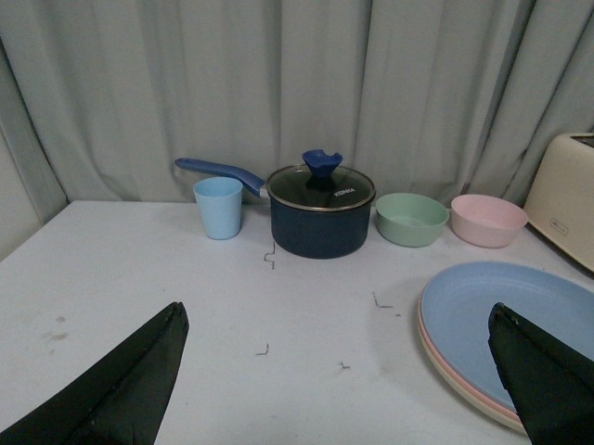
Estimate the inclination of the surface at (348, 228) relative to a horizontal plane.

~81 deg.

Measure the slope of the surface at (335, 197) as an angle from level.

~7 deg.

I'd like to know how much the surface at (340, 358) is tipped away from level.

~0 deg.

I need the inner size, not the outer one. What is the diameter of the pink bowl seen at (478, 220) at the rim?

~107 millimetres.

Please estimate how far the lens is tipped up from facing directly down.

~60 deg.

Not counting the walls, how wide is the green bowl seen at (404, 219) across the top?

~108 millimetres.

